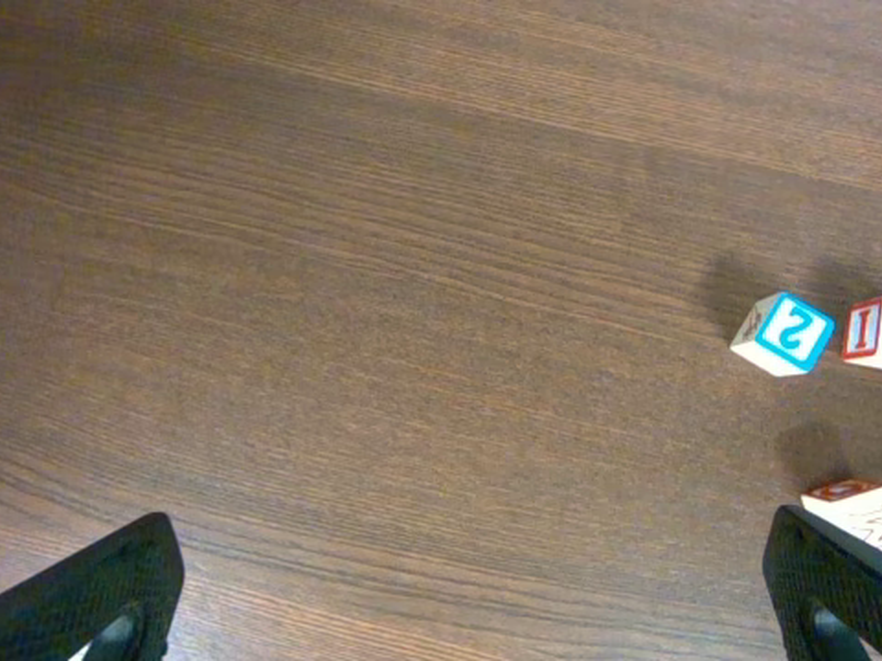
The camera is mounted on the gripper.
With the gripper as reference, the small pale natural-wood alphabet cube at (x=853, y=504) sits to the right.
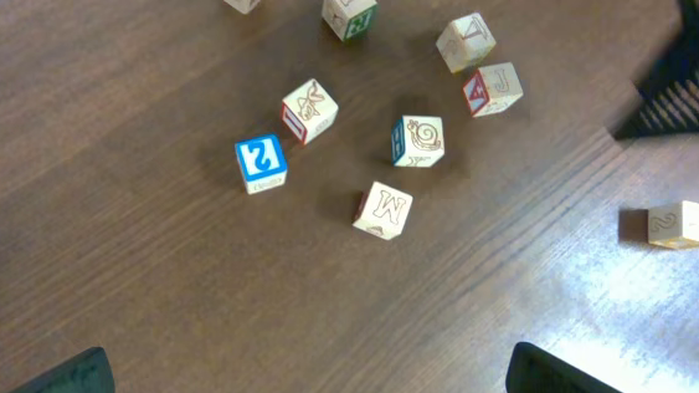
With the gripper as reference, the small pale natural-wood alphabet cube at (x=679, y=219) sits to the right.
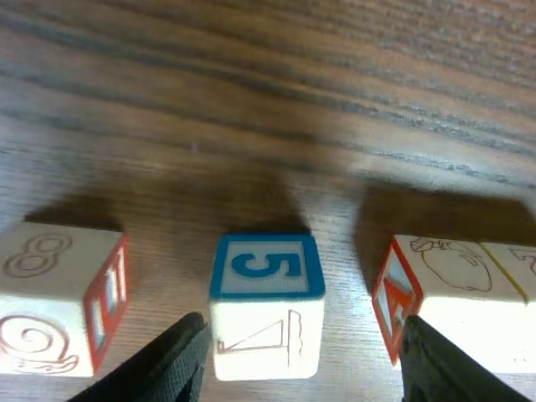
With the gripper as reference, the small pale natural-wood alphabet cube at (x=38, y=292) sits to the left.
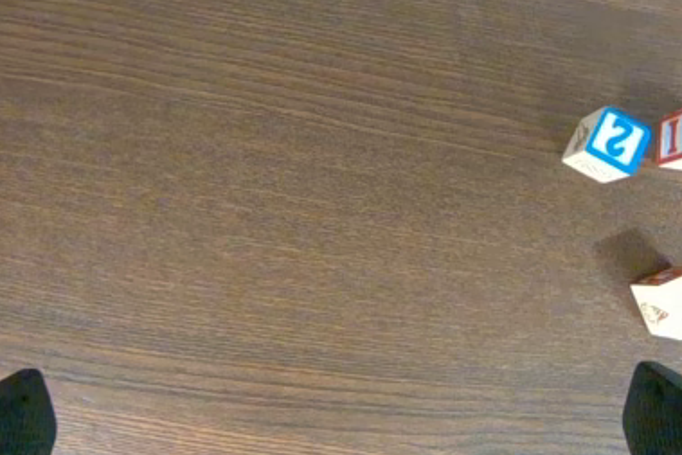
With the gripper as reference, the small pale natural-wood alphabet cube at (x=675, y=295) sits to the right.
